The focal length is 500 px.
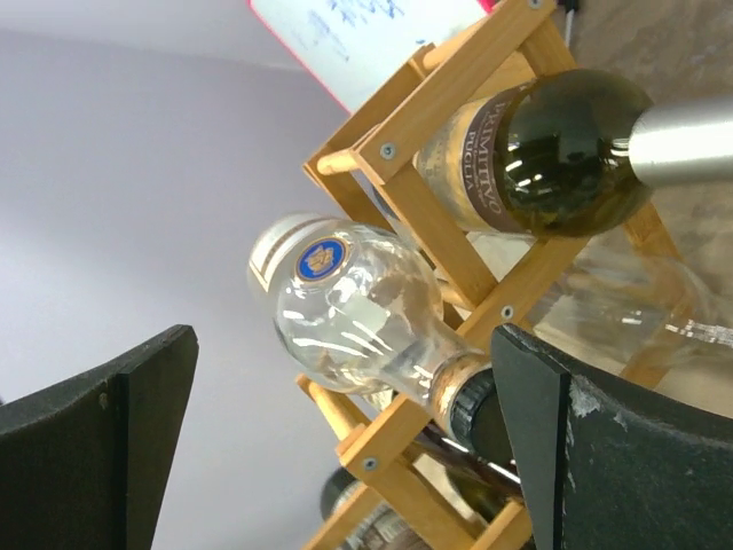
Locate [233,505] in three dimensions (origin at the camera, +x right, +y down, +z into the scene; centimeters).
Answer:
(-21.3, 36.7, 77.4)

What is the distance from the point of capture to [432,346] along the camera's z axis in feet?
0.687

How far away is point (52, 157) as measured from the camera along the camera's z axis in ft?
2.346

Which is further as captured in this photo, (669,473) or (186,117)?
(186,117)

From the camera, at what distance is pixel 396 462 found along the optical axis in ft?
0.849

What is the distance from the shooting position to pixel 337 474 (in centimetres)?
46.1

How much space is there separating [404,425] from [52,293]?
66.4cm

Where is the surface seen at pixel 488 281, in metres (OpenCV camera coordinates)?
(0.064, 0.003, 0.264)

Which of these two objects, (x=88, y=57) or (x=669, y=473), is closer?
(x=669, y=473)

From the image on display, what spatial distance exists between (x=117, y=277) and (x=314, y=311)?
0.600m

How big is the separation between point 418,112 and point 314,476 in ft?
2.381

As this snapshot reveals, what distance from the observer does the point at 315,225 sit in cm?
28.5

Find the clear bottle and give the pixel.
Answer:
(357,304)

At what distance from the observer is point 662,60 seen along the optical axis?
35.2cm

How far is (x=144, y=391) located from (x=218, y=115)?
770 mm

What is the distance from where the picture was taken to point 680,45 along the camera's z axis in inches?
13.33

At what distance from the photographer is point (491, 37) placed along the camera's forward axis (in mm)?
236

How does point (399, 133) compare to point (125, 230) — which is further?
point (125, 230)
